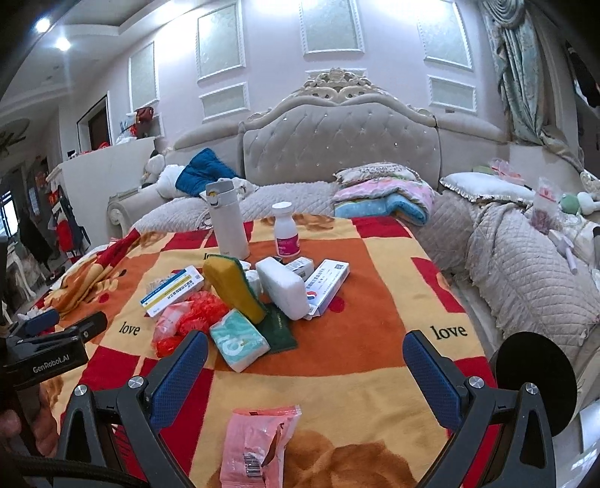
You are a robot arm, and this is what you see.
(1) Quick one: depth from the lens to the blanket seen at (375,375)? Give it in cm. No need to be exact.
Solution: Roughly 23 centimetres from the viewpoint.
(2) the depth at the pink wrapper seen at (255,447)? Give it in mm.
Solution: Estimated at 146 millimetres.
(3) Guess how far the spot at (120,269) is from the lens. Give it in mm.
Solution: Its depth is about 495 millimetres.
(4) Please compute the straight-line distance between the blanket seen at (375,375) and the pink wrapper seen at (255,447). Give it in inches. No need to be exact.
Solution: Roughly 6 inches.
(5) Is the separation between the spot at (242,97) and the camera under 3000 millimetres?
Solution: Yes.
